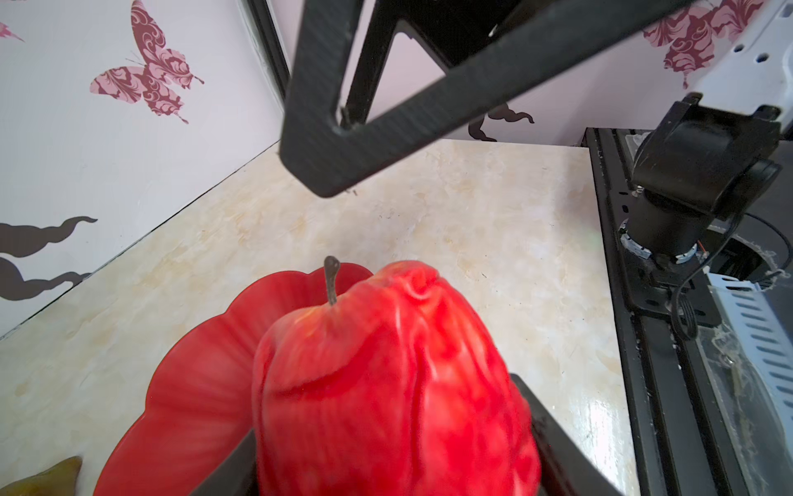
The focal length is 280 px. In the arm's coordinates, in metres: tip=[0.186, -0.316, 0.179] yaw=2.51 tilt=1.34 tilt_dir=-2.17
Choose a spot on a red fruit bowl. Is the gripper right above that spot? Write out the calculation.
Red fruit bowl: pixel (194, 422)
Where the gripper would land: (400, 394)
Gap right in the image: about -0.198 m
Gap up in the image: about 0.047 m (as if seen from straight overhead; perspective puts the point's pixel below the landing spot)
Image right, in the arm's axes = (cos(yaw), sin(yaw)) = (cos(2.51), sin(2.51)) = (-0.807, 0.590)
Image up, in the arm's axes = (-sin(yaw), cos(yaw)) = (-0.590, -0.807)
Move = gap right * image right + gap up * image up = -0.198 * (-0.807, 0.590) + 0.047 * (-0.590, -0.807) = (0.132, -0.155) m
Goal = tip + move = (0.186, -0.316) + (0.132, -0.155) = (0.318, -0.471) m
Length of the move = sqrt(0.132^2 + (-0.155)^2) = 0.204 m
Lined up (within 0.02 m)? 0.204 >= 0.02, so no
